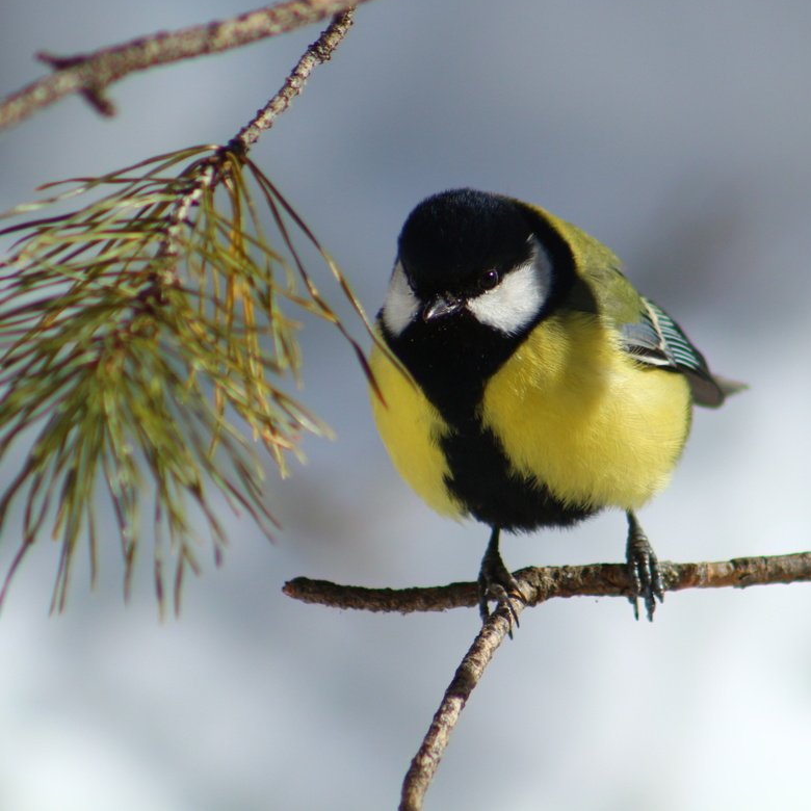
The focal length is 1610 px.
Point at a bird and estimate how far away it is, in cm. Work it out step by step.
Position in the image: (528, 378)
Opposite edges: (425, 201), (659, 600)
Apparent size = sqrt((659 - 425)^2 + (600 - 201)^2) = 463 px
Actual size: about 9.2 cm
Depth = focal length * actual size / apparent size = 1610 * 9.2 / 463 = 32.0 cm
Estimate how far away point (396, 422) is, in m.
0.319
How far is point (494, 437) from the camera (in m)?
0.311
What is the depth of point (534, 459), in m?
0.312
